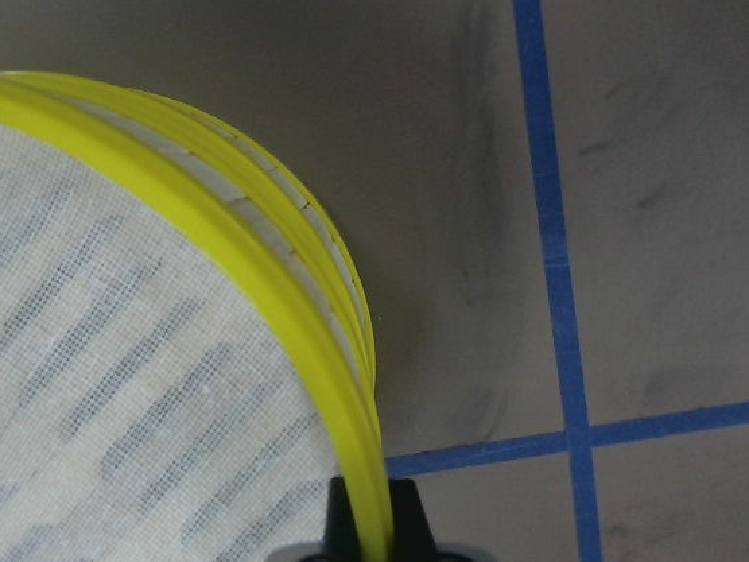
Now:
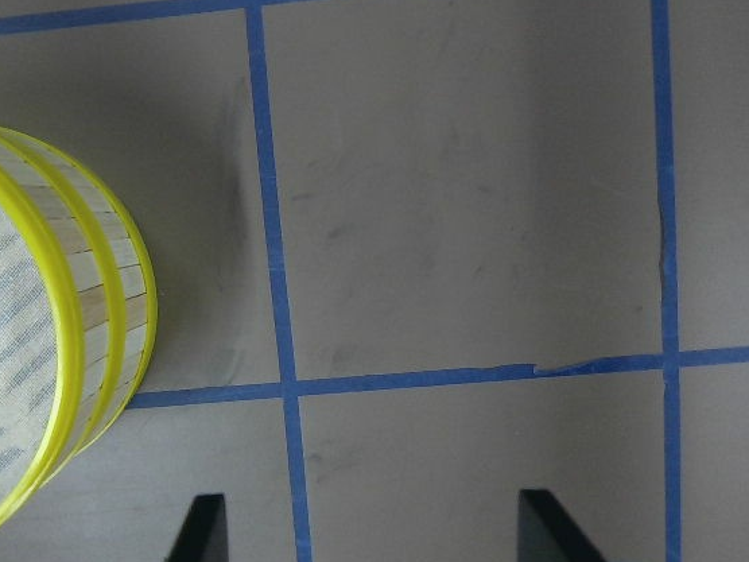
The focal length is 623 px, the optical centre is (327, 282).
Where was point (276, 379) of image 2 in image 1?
[558, 427]
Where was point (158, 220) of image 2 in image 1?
[366, 207]
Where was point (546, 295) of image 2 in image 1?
out of view
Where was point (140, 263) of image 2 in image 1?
[352, 275]
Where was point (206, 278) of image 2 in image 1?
[446, 288]
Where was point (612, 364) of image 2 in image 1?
out of view
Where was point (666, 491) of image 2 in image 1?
out of view
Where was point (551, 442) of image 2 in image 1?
out of view
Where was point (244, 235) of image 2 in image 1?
[504, 217]
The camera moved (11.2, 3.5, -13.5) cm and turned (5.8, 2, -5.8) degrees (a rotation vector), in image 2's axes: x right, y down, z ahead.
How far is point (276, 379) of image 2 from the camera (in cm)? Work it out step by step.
Match in image 1: (558, 427)
Lens distortion: small
Corrected for the turn = (558, 427) rotated by (-5.8, -2, 5.8) degrees = (521, 515)
Disparity in x = 521 - 276 = 245 px
Pixels from centre = 521 - 327 = 194 px
Depth = (focal length * move right - pixels from centre * move ahead) / disparity = (623 * 11.2 - 194 * (-13.5)) / 245 = (6977.6 - (-2619)) / 245 = 9596.6 / 245 = 39.2 cm
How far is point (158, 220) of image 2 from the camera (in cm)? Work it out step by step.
Match in image 1: (366, 207)
Lens distortion: small
Corrected for the turn = (366, 207) rotated by (-5.8, -2, 5.8) degrees = (348, 274)
Disparity in x = 348 - 158 = 190 px
Pixels from centre = 348 - 327 = 21 px
Depth = (focal length * move right - pixels from centre * move ahead) / disparity = (623 * 11.2 - 21 * (-13.5)) / 190 = (6977.6 - (-283.5)) / 190 = 7261.1 / 190 = 38.2 cm
